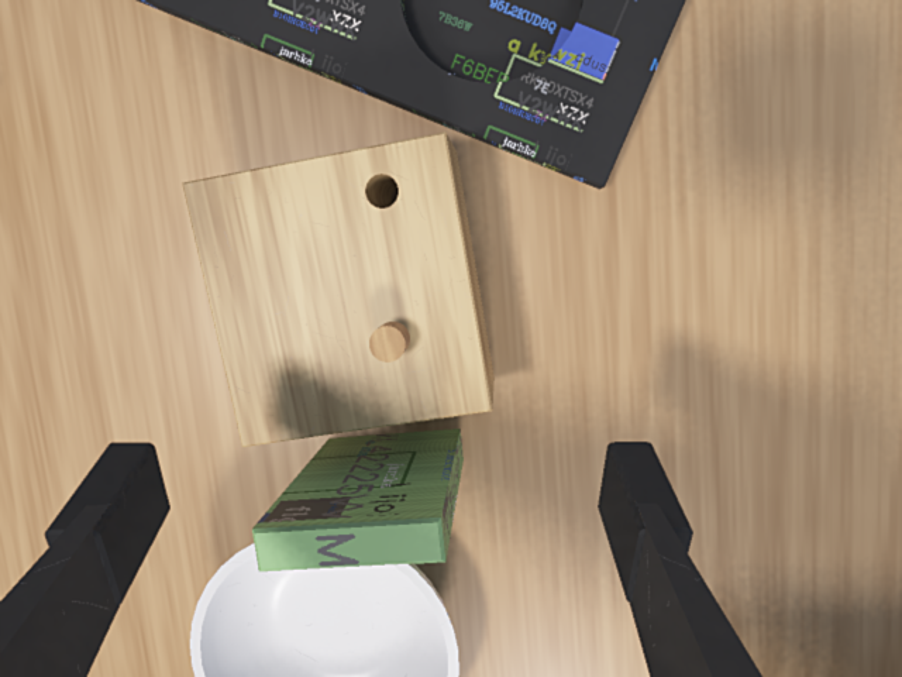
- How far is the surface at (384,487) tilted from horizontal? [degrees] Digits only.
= 90
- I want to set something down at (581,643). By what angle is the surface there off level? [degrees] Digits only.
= 0
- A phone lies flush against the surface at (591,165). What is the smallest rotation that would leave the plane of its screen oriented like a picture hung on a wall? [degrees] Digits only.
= 90
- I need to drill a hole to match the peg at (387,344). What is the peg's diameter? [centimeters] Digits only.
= 0.9
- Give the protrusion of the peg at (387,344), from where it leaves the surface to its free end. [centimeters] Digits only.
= 0.8
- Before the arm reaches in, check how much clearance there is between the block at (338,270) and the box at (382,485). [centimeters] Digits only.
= 1.1
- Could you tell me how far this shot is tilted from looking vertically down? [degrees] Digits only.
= 10
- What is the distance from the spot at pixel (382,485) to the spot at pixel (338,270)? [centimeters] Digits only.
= 5.4
